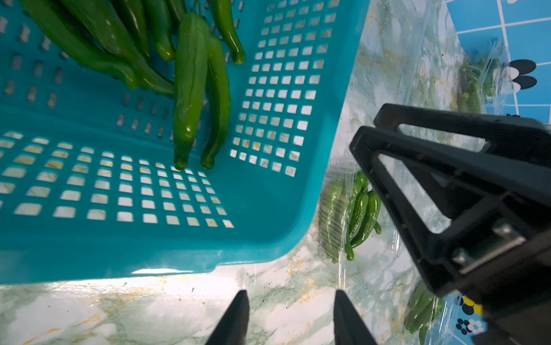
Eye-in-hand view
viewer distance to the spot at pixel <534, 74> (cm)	49.4
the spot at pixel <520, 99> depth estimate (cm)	56.8
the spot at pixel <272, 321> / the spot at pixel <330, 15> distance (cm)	32.6
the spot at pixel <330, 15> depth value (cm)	18.3
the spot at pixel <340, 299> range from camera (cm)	8.7
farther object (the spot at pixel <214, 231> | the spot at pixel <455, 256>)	spot at pixel <214, 231>
